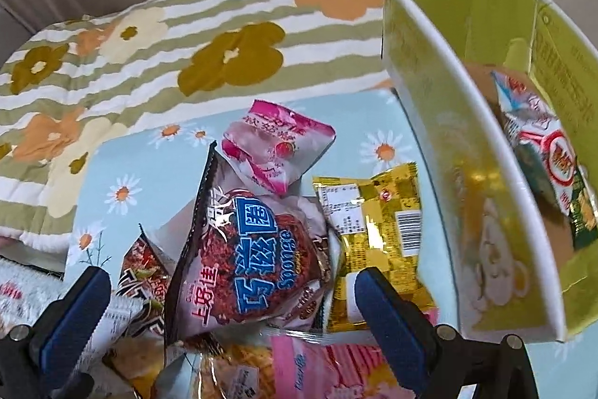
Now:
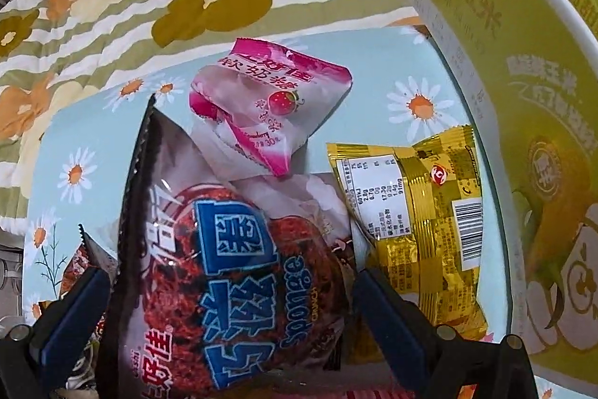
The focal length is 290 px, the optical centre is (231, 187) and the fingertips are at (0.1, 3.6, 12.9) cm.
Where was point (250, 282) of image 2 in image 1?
[262, 241]
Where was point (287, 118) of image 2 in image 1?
[287, 160]
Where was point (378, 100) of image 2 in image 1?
[353, 148]
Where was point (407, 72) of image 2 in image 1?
[377, 127]
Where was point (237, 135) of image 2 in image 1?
[254, 170]
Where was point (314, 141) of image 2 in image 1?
[305, 176]
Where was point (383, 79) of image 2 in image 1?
[358, 133]
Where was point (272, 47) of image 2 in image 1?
[280, 109]
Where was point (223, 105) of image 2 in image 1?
[245, 149]
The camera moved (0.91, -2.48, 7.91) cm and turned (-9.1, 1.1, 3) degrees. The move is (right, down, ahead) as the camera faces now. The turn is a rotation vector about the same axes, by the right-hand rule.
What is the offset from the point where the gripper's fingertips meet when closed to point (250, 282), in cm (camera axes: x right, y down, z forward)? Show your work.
In image 1: (262, 241)
Lens distortion: small
With the camera's turn undone = (262, 241) rotated by (9.1, -1.1, -3) degrees = (257, 193)
Parallax in y = 193 - 282 = -89 px
Pixels from centre = 193 - 187 = 6 px
Depth = (focal length · move down - pixels from centre · move ahead) / parallax = (290 · (-2.48) - 6 · 7.91) / (-89) = (-719.2 - 47.46) / (-89) = -766.66 / (-89) = 8.6 cm
Right of the camera ≈ 0.6 cm
Down from the camera ≈ 3.0 cm
Offset = (right, down, depth) - fingertips = (0.6, 3.0, 8.6) - (0.1, 3.6, 12.9) = (0.5, -0.6, -4.3) cm
Between the fingers? maybe
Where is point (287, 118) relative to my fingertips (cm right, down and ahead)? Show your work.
In image 1: (287, 160)
Lens distortion: small
With the camera's turn undone = (287, 160) rotated by (9.1, -1.1, -3) degrees = (280, 110)
Parallax in y = 110 - 118 = -8 px, too small to triangulate
Depth ≈ 15.1 cm
Right of the camera = (x - centre x) · depth / focal length = (287 - 231) · 15.1 / 290 = 2.9 cm
Down from the camera = (y - centre y) · depth / focal length = (118 - 187) · 15.1 / 290 = -3.6 cm
Offset = (right, down, depth) - fingertips = (2.9, -3.6, 15.1) - (0.1, 3.6, 12.9) = (2.8, -7.2, 2.2) cm
Between the fingers? no
